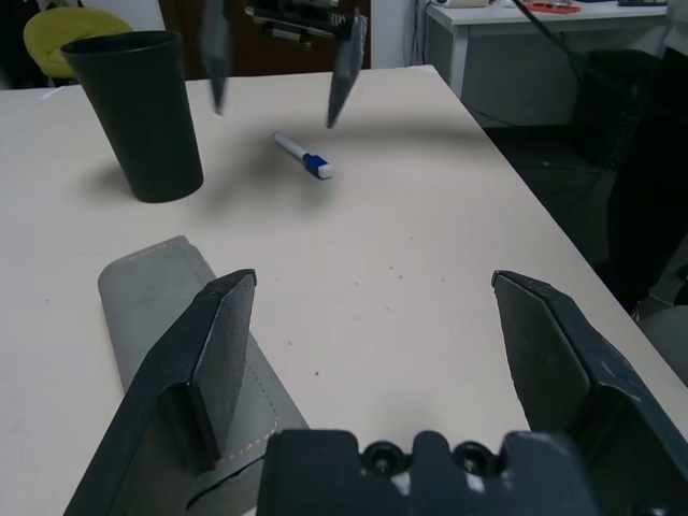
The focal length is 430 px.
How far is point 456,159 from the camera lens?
38.7 centimetres

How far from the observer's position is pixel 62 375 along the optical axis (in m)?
0.21

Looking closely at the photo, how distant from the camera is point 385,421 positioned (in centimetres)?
18.3

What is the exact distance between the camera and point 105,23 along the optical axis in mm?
1428

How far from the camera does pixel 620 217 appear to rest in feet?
3.11

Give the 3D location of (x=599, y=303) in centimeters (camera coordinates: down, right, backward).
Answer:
(2.4, 14.0, -23.0)

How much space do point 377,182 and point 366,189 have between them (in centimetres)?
1.6

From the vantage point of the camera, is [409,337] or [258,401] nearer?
[258,401]

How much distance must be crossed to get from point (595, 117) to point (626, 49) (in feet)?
1.07

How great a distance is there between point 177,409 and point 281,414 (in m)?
0.09

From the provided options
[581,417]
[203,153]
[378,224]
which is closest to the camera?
[581,417]

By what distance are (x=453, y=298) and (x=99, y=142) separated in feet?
1.42

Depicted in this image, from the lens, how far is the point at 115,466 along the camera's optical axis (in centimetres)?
6.3

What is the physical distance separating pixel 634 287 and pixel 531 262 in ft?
3.12

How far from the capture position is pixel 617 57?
180.5 centimetres

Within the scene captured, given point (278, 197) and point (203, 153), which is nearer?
point (278, 197)

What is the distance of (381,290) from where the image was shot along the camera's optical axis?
0.25m

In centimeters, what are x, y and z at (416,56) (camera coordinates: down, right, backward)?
(-92.1, 32.7, -189.6)

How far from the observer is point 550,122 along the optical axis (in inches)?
83.80

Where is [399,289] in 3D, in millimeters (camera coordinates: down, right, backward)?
(17, 33, -250)

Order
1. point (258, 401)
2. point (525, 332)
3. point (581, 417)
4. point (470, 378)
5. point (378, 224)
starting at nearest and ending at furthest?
point (581, 417)
point (525, 332)
point (258, 401)
point (470, 378)
point (378, 224)

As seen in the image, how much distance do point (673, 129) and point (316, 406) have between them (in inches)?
35.00

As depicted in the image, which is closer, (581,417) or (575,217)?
(581,417)
